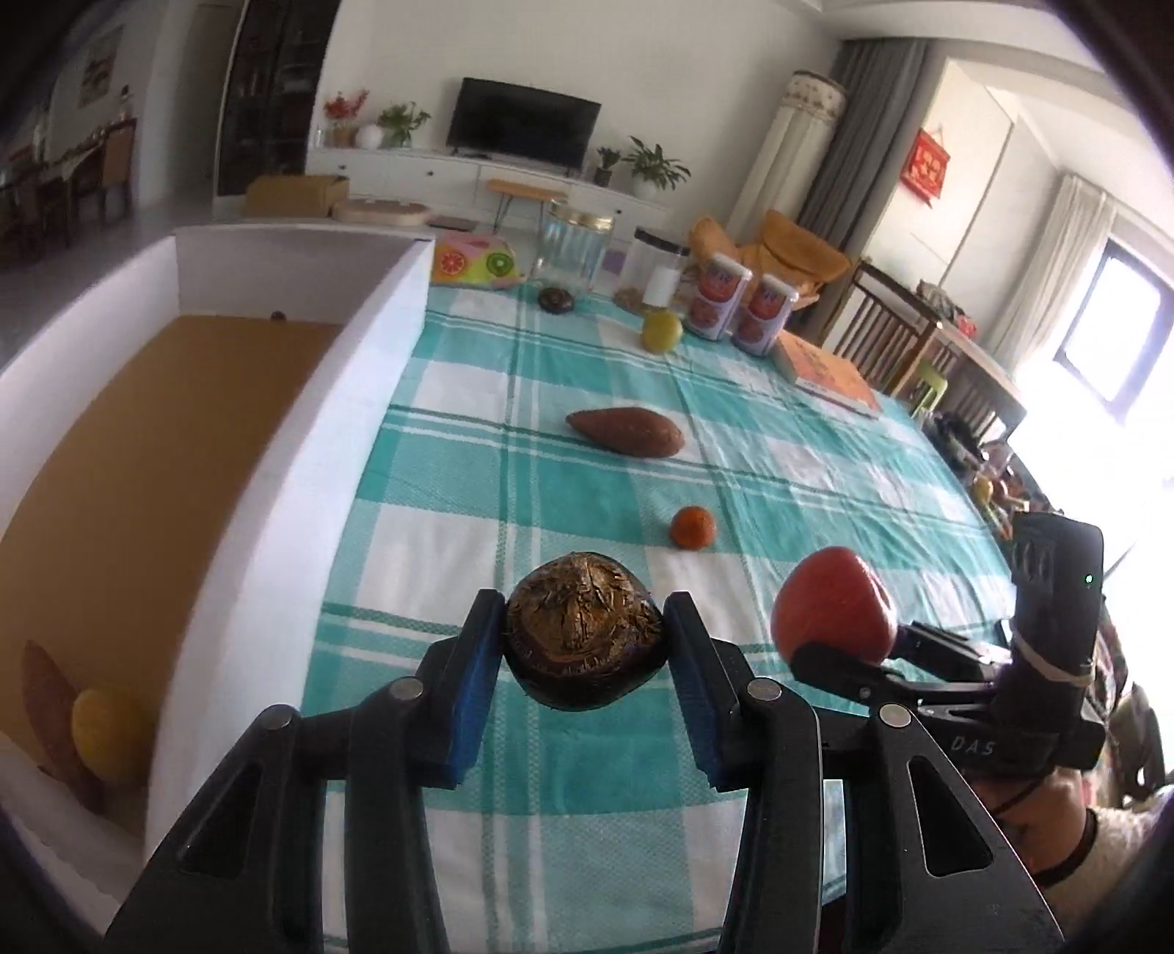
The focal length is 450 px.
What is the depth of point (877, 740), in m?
0.06
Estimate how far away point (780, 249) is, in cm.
208.5
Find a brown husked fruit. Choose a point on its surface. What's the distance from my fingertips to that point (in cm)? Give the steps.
Where the fingertips would meet: pixel (580, 604), depth ≈ 13.1 cm
Brown husked fruit: pixel (585, 641), depth ≈ 9.8 cm
Forward = object depth - fingertip depth = 9.8 - 13.1 = -3.3 cm
Right of the fingertips ≈ 0.1 cm
Down from the fingertips ≈ 0.0 cm
Total distance = √(forward² + right² + down²) = √((-3.3)² + 0.1² + 0.0²) = 3.3 cm
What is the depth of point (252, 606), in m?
0.12
